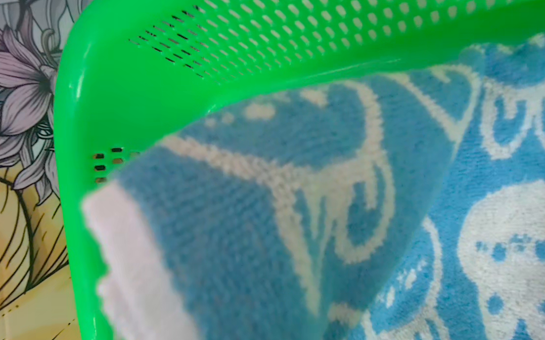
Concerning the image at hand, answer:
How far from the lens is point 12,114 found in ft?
0.693

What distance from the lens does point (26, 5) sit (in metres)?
0.223

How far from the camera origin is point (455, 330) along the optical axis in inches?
5.29

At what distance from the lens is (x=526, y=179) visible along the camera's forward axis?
0.428 feet

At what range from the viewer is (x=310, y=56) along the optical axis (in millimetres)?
191

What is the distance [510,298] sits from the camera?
0.429ft

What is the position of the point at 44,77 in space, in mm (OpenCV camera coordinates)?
(-152, -56, 228)

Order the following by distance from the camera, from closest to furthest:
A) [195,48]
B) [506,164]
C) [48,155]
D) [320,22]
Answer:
1. [506,164]
2. [320,22]
3. [195,48]
4. [48,155]

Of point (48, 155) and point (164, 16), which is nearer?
point (164, 16)

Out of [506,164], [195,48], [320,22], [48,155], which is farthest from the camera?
[48,155]

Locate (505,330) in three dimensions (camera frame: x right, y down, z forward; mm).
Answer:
(96, 62, 130)

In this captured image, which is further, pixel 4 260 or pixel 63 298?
pixel 63 298

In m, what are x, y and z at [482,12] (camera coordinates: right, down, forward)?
(0.092, -0.064, 0.151)

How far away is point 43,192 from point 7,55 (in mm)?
81

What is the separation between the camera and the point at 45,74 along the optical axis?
9.02 inches

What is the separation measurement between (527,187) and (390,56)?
8.9cm

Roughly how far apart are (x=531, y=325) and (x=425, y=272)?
42 mm

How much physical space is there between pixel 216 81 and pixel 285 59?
56 millimetres

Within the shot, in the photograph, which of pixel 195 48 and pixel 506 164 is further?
pixel 195 48

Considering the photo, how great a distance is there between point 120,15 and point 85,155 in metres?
0.086

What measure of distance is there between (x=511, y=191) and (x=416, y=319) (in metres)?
0.063

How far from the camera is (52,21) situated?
235 mm

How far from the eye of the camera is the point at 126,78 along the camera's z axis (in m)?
0.206
